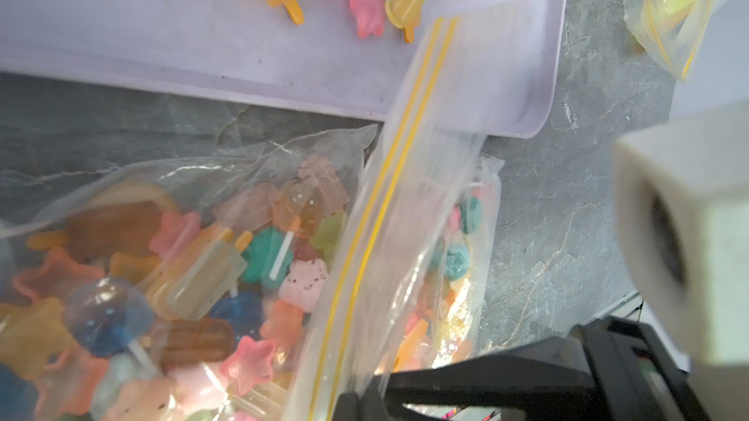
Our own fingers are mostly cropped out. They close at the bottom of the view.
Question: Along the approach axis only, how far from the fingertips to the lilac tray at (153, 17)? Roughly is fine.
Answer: Roughly 0.06 m ahead of the tips.

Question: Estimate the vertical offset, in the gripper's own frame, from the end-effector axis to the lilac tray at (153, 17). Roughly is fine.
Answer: It's 0.10 m up in the gripper's frame.

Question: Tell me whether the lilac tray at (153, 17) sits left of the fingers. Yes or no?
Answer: Yes

